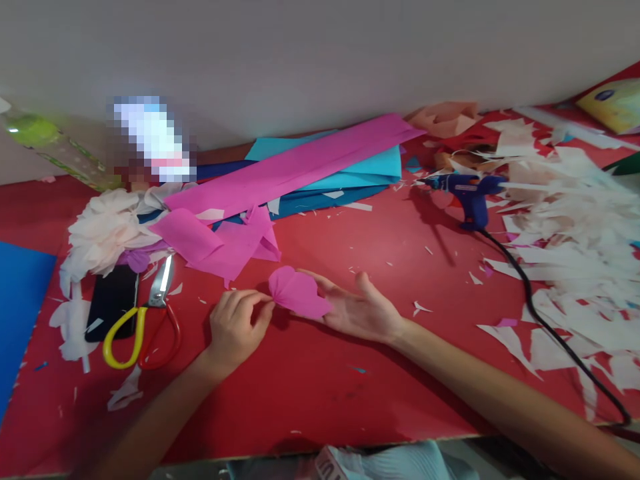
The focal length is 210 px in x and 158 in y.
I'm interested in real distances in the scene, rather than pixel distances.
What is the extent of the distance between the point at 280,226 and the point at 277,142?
25.2 centimetres

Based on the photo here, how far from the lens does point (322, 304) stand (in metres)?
0.241

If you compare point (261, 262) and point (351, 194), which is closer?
point (261, 262)

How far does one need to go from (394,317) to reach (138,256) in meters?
0.390

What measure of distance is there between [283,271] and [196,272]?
159 mm

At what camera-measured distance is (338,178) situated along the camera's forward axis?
0.409m

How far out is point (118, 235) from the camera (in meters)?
0.281

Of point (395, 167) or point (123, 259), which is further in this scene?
point (395, 167)

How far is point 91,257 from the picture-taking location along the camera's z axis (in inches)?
9.34

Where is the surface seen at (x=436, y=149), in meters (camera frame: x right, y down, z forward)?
(0.220, -0.239, 0.501)

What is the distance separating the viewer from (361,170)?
1.357ft

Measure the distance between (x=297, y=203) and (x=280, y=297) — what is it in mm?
226

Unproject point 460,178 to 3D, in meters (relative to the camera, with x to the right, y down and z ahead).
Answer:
(0.199, -0.121, 0.382)

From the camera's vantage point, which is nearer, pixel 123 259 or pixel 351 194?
pixel 123 259

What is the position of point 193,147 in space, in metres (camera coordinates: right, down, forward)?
(-0.243, -0.238, 0.360)

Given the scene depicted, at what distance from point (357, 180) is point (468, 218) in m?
0.188

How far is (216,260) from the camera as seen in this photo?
12.53 inches

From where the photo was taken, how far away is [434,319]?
33.7 cm

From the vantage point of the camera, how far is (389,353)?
0.298 m

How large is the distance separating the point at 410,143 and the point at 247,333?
0.551 metres

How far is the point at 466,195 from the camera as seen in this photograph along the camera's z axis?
0.385 metres
